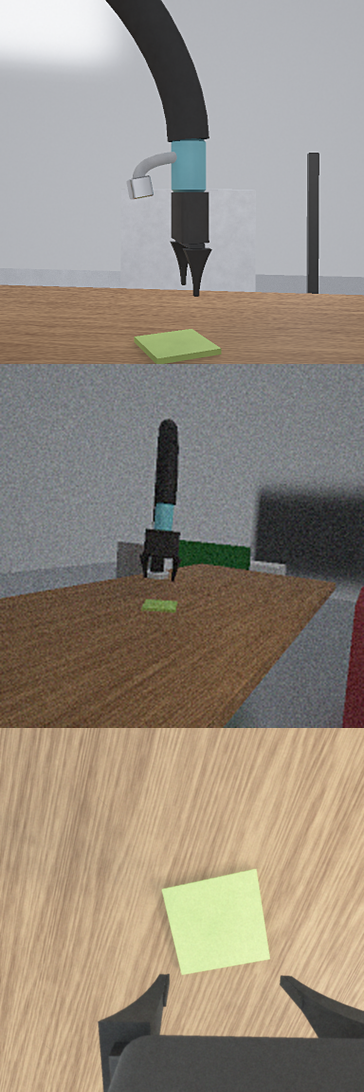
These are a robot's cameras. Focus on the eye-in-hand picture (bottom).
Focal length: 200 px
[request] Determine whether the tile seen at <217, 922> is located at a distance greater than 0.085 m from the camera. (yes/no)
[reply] Yes.
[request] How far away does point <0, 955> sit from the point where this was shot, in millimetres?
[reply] 200 mm.
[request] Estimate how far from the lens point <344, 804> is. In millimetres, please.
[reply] 161 mm.
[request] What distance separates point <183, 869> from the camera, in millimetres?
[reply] 176 mm.
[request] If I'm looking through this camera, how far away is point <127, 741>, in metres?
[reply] 0.16 m.
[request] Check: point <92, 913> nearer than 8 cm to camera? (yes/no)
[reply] No.
